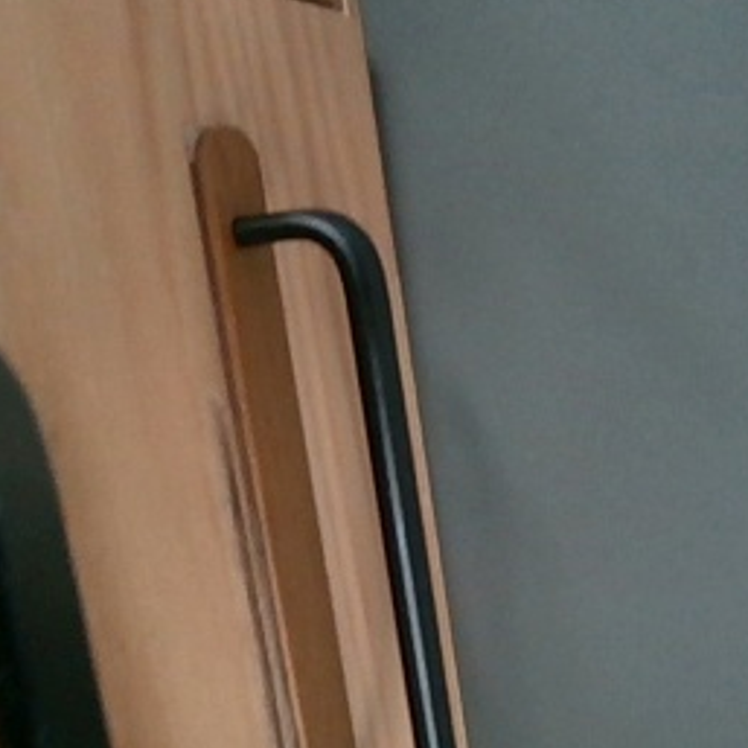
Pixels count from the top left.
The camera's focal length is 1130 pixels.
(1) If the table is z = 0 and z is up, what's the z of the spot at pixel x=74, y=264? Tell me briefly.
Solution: Its height is 0.201 m.
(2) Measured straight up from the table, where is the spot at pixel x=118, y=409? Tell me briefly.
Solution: It's 0.197 m up.
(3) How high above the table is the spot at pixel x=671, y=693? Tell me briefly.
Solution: It's 0.000 m up.
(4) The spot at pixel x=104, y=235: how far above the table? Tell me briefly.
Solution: Its height is 0.190 m.
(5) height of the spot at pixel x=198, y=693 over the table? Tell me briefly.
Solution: Its height is 0.191 m.
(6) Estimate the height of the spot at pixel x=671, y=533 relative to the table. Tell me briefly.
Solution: It's 0.000 m up.
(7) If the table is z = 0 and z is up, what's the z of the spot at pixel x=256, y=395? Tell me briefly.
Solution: Its height is 0.142 m.
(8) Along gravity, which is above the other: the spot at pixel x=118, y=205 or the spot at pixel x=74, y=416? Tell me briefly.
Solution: The spot at pixel x=74, y=416 is higher.
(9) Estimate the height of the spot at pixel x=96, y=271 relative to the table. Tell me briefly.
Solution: Its height is 0.195 m.
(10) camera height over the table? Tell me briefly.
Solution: The camera is at 0.374 m.
